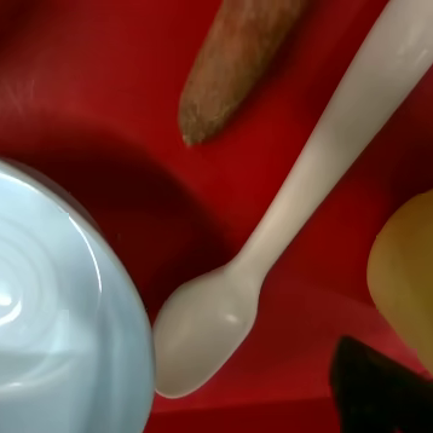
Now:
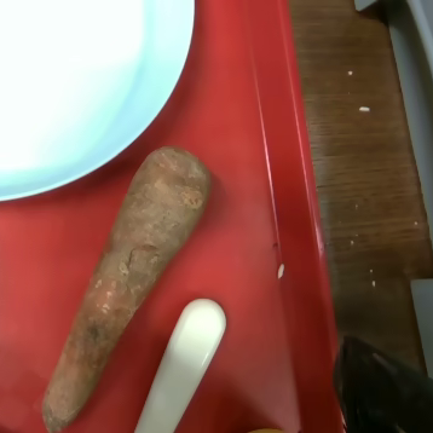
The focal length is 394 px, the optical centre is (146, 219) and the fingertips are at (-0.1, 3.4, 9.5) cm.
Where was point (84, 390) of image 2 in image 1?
[246, 77]
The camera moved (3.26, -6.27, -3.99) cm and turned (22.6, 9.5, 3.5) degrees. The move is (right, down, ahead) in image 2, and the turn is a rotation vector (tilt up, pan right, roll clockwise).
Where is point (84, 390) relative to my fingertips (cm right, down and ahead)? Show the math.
Same point in image 1: (246, 77)
Lens distortion: small
Without the rotation = (246, 77) rotated by (-22.6, -9.5, -3.5) degrees = (171, 236)
Shift in y = 236 - 390 = -154 px
Pixels from centre = 236 - 219 = 17 px
Depth = (focal length * move down - pixels from centre * move ahead) / shift = (394 * (-6.27) - 17 * (-3.99)) / (-154) = (-2470.38 - (-67.83)) / (-154) = -2402.55 / (-154) = 15.6 cm
Right of the camera = (x - centre x) * depth / focal length = (84 - 146) * 15.6 / 394 = -2.5 cm
Down from the camera = (y - centre y) * depth / focal length = (390 - 219) * 15.6 / 394 = 6.8 cm
From the fingertips = (right, down, depth) - fingertips = (-2.5, 6.8, 15.6) - (-0.1, 3.4, 9.5) = (-2.4, 3.4, 6.1) cm
Between the fingers? no
